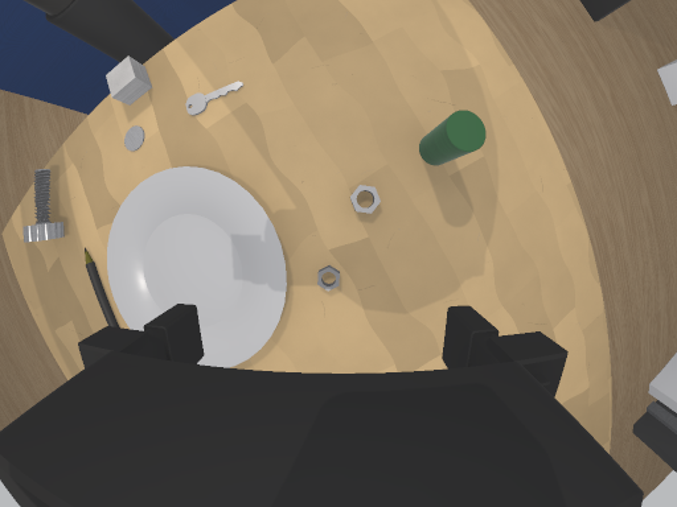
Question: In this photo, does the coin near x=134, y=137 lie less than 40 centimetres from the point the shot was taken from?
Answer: yes

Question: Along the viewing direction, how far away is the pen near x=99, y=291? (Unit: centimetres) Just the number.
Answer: 23.1

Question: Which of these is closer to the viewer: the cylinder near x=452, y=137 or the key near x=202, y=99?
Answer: cylinder

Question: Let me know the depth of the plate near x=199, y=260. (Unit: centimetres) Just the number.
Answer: 23.0

